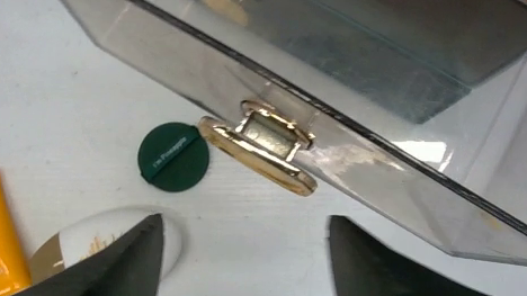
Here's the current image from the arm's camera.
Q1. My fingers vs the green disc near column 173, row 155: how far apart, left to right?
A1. left by 5.1 centimetres

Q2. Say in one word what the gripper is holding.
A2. Nothing

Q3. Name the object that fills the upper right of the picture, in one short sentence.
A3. It is a clear, see-through container with a gold-coloured clasp or handle.

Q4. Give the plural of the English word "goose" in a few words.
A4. The plural is "geese".

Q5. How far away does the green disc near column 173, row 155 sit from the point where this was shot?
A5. 31.8 centimetres

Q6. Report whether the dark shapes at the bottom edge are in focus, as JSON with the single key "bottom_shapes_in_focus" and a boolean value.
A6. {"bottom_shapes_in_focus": false}

